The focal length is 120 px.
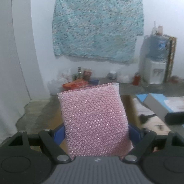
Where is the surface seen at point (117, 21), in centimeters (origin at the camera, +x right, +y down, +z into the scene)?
(37.0, -106.9, 147.6)

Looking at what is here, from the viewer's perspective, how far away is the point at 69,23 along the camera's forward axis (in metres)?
1.534

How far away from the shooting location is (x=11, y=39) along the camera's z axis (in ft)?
3.312

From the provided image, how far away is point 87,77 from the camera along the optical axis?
1.901 metres

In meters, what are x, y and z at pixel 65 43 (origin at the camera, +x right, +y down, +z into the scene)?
(-0.428, -0.770, 1.686)

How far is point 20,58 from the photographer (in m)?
1.210

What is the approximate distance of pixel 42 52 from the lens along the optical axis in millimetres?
1322

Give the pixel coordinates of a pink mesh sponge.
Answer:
(94, 121)

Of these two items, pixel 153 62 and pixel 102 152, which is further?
pixel 153 62

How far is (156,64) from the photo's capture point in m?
1.532

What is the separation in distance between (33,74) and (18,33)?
22.46 inches

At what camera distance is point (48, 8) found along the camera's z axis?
50.76 inches

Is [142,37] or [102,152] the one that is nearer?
[102,152]

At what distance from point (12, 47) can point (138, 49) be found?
181.9cm

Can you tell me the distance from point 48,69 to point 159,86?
5.561 ft

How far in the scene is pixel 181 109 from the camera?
1.700 ft

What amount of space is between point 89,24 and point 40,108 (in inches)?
54.12

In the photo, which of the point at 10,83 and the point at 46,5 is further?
the point at 46,5
